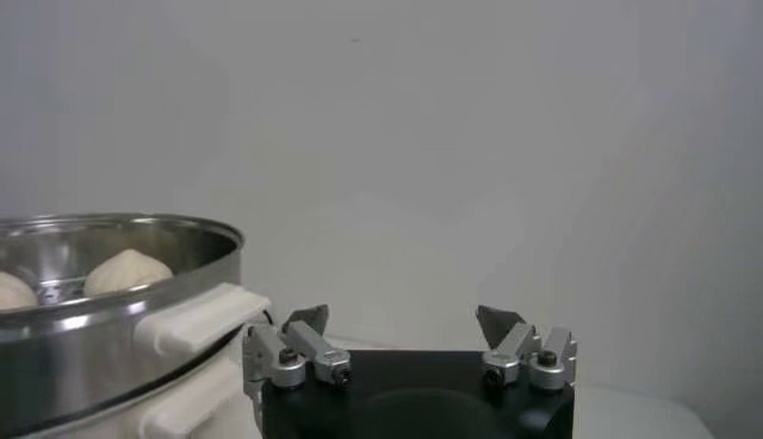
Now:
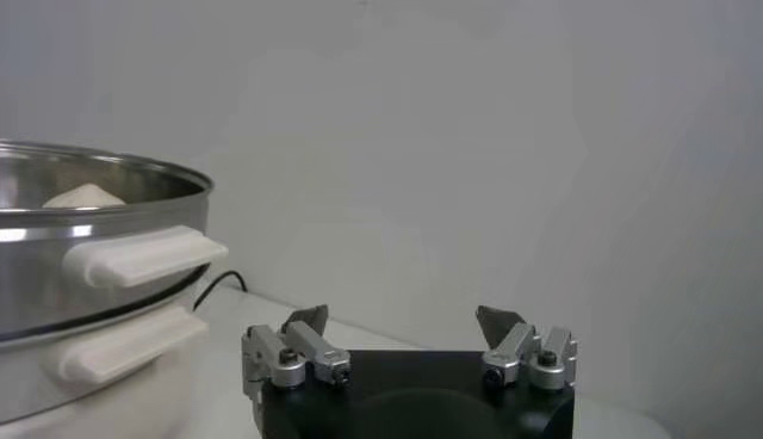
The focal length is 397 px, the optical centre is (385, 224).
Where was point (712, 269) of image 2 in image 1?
[717, 256]
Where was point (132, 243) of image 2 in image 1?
[188, 310]
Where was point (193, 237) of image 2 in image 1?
[237, 294]
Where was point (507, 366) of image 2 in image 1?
on the gripper
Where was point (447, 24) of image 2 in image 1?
[437, 53]
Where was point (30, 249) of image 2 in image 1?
[106, 330]
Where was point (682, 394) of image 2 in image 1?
[704, 378]
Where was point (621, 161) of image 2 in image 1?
[618, 164]
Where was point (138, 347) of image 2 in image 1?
[202, 402]
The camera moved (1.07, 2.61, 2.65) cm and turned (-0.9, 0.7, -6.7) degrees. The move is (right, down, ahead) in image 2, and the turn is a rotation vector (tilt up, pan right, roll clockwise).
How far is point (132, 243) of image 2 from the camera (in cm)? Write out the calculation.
Same point in image 1: (188, 310)
Lens distortion: small
Corrected for the turn = (188, 310) rotated by (0.9, -0.7, 6.7) degrees = (174, 280)
Parallax in x = 174 - 132 = 42 px
Pixels from centre = 174 - 385 = -211 px
Depth = (focal length * move right - pixels from centre * move ahead) / parallax = (397 * 1.07 - (-211) * 2.65) / 42 = (424.79 - (-559.15)) / 42 = 983.94 / 42 = 23.4 cm
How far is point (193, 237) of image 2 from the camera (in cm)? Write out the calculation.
Same point in image 1: (237, 294)
Lens distortion: small
Corrected for the turn = (237, 294) rotated by (0.9, -0.7, 6.7) degrees = (225, 270)
Parallax in y = 270 - 237 = 33 px
Pixels from centre = 270 - 224 = 46 px
Depth = (focal length * move down - pixels from centre * move ahead) / parallax = (397 * 2.61 - 46 * 2.65) / 33 = (1036.17 - 121.9) / 33 = 914.27 / 33 = 27.7 cm
